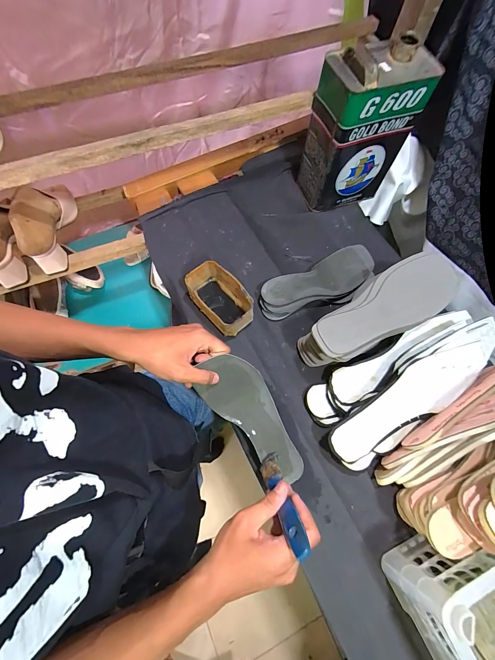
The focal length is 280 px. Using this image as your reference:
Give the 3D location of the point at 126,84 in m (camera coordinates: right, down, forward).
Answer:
(-0.225, -0.456, 0.525)

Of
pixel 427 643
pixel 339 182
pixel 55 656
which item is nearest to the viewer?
pixel 55 656

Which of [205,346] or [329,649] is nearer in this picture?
[205,346]

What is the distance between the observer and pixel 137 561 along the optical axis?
1.156 ft

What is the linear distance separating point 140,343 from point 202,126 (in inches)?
14.72

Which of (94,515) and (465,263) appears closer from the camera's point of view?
(94,515)

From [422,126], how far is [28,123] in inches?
37.59

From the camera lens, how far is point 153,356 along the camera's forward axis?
1.143ft

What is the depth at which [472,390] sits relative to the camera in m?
0.433

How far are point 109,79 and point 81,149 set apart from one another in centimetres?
18.8

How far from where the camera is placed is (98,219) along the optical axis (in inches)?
38.29

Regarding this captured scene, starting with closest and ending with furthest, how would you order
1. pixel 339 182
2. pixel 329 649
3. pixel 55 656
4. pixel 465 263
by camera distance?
pixel 55 656
pixel 339 182
pixel 465 263
pixel 329 649

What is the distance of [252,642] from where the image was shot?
101.0cm

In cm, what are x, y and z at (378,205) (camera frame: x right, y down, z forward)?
(31.6, -29.9, 68.2)

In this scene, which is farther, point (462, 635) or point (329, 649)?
point (329, 649)

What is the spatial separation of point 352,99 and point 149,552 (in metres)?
0.687

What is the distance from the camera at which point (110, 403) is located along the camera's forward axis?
335 mm

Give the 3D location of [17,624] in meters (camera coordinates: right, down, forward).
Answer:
(-0.148, 0.189, 0.182)

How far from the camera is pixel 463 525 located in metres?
0.338

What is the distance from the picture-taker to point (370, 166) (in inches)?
21.45

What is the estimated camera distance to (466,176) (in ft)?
1.871

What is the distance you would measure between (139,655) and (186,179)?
29.94 inches

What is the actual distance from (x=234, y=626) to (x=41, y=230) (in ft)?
4.572
